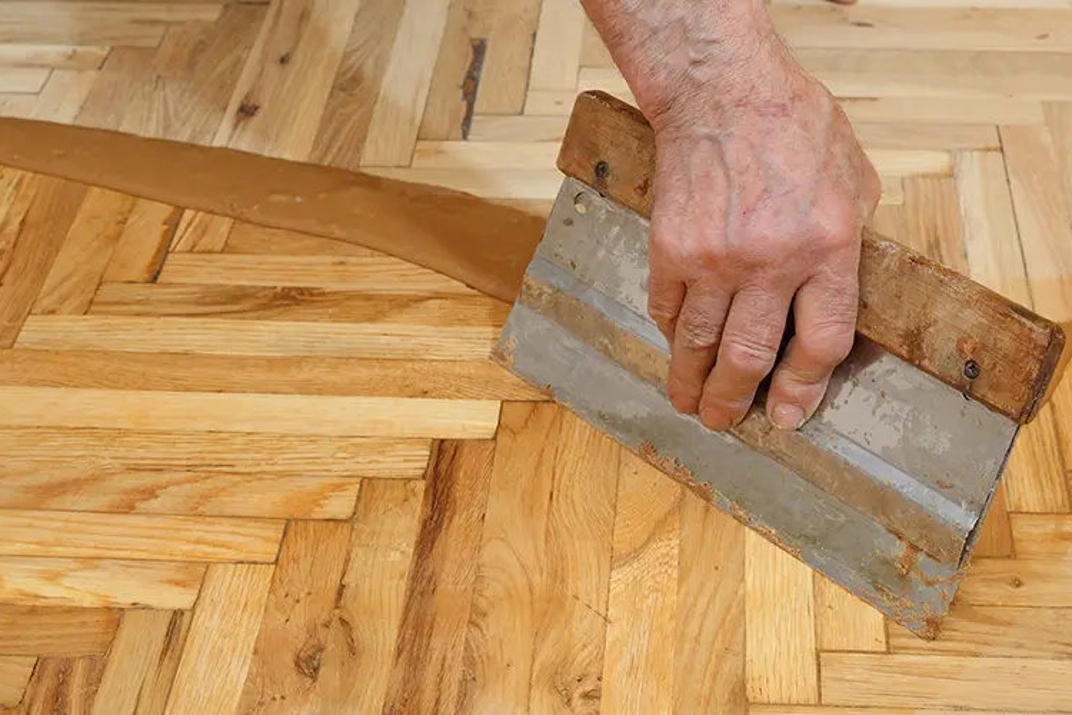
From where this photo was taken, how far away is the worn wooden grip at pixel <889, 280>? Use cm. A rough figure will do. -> 66 cm.
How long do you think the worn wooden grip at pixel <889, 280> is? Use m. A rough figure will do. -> 0.23 m.
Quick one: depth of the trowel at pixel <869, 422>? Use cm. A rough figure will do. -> 70 cm.
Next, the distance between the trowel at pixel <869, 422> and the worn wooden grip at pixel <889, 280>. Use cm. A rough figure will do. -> 7 cm.
